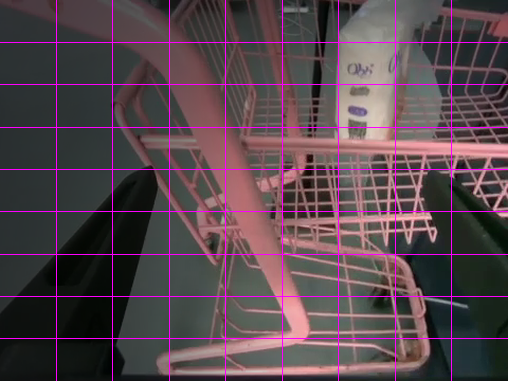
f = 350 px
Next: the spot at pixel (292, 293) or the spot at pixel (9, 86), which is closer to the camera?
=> the spot at pixel (292, 293)
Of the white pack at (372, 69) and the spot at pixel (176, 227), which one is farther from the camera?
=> the spot at pixel (176, 227)
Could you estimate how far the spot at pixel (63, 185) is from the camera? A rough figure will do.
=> 49 in
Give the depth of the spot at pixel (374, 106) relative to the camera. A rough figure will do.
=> 17 in
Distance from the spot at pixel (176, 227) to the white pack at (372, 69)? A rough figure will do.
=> 32 in
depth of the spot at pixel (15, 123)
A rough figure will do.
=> 58 in
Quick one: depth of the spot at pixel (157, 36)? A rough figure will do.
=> 8 in
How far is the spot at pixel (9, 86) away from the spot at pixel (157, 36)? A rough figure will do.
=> 73 in
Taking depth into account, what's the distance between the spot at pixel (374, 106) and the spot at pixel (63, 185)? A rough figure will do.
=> 46 in
